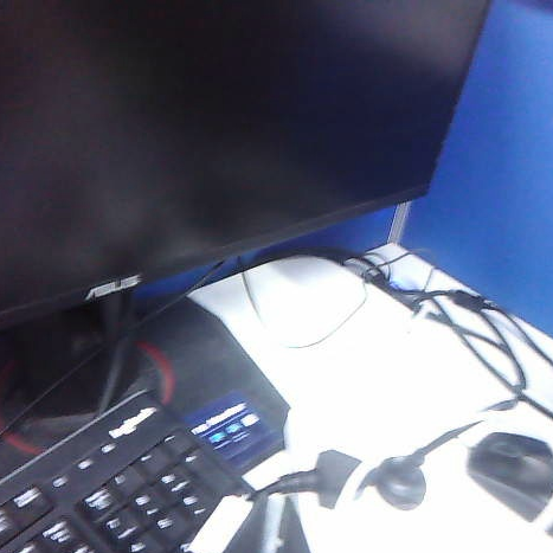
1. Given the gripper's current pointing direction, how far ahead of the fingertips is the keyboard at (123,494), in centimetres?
15.2
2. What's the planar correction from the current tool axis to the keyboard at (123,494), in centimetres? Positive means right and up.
-11.2, -18.2
